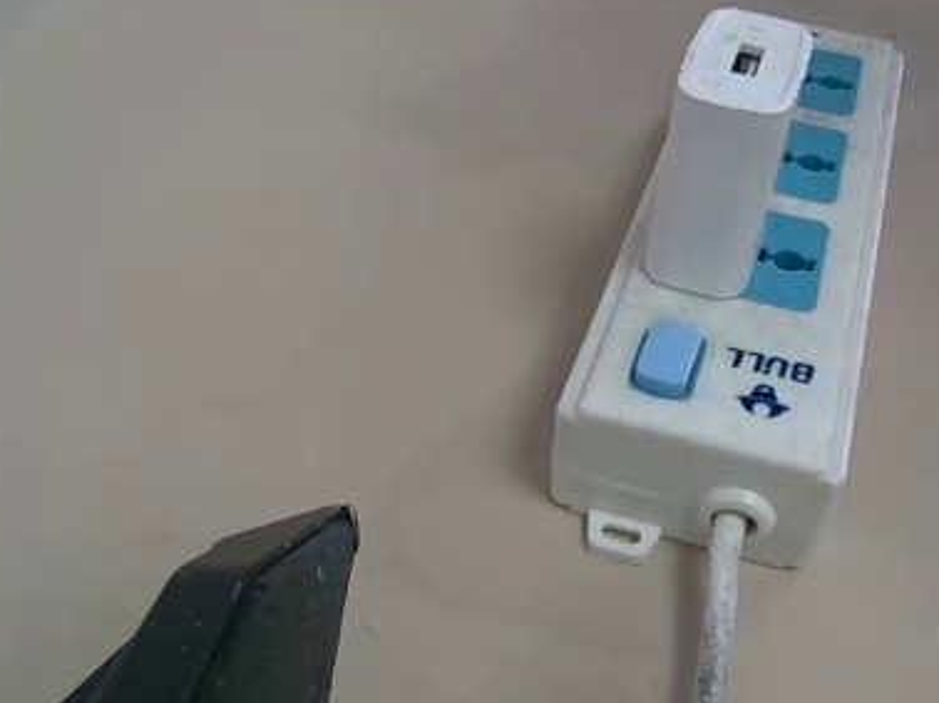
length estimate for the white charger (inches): 2
